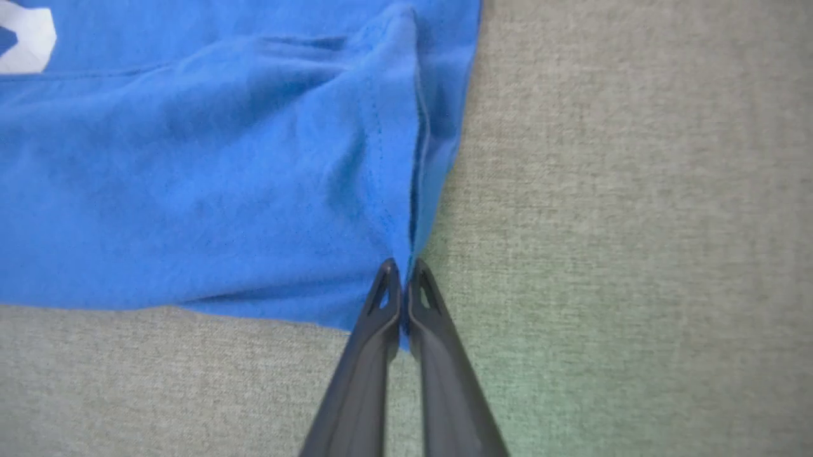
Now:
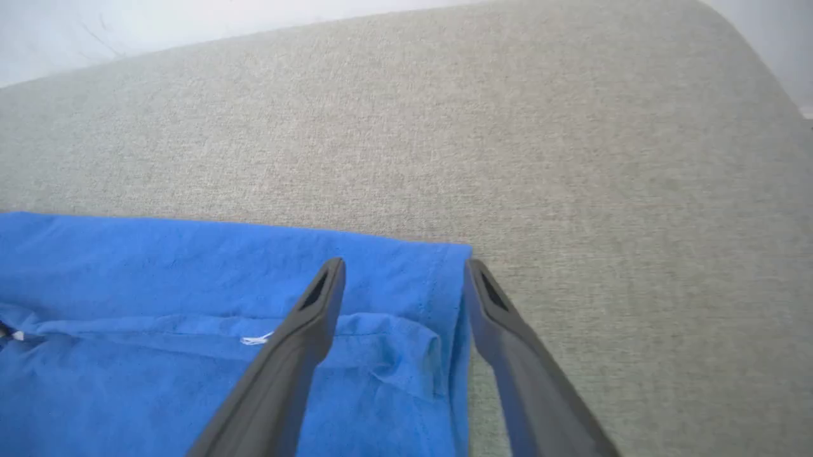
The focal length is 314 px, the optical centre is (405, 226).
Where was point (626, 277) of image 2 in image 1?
[749, 95]
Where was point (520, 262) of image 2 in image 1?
[598, 65]
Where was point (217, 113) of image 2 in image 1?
out of view
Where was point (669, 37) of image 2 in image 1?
out of view
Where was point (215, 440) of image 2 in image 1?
on the gripper
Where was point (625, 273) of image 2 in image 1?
[747, 90]
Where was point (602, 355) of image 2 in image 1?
[707, 201]
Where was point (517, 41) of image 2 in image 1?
out of view
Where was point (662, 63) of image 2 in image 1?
out of view
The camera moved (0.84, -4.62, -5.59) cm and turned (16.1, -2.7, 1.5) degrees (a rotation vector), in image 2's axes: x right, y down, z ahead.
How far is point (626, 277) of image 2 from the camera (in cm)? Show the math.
Same point in image 1: (749, 95)
Lens distortion: too large to triangulate
Estimated depth: about 16.2 cm
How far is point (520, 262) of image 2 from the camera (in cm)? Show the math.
Same point in image 1: (598, 65)
Lens distortion: small
Without the rotation = (598, 65) rotated by (-16.1, 2.7, -1.5) degrees = (596, 157)
Disparity in y = 157 - 262 = -105 px
Pixels from centre = 157 - 226 = -69 px
Depth = (focal length * move down - pixels from centre * move ahead) / disparity = (314 * (-4.62) - (-69) * (-5.59)) / (-105) = (-1450.68 - 385.71) / (-105) = -1836.39 / (-105) = 17.5 cm
